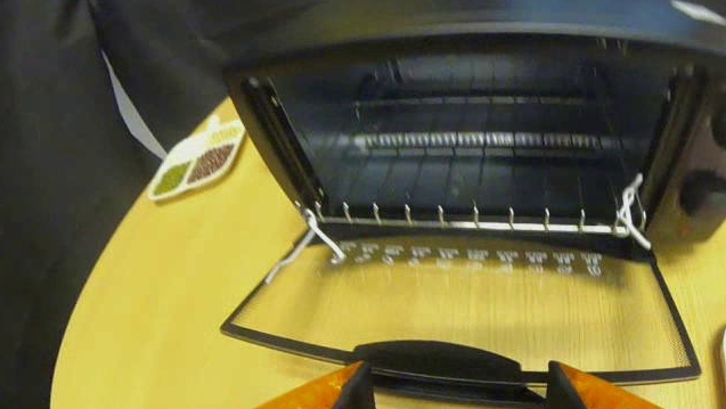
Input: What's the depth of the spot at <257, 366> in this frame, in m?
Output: approximately 0.246 m
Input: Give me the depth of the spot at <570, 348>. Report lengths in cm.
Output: approximately 18.4 cm
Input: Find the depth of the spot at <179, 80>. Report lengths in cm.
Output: approximately 69.9 cm
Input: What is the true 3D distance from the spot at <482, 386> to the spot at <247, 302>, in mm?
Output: approximately 205 mm
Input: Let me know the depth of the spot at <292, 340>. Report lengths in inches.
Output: approximately 9.9 in
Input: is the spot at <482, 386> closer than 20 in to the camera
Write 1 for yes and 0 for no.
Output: 1
